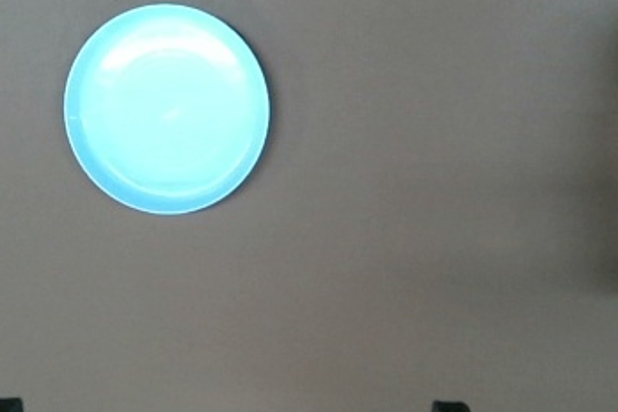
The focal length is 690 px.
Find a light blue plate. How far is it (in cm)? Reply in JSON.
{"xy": [167, 93], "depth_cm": 61.7}
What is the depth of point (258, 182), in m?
0.627
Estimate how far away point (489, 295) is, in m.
0.621
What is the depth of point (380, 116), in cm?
61.0
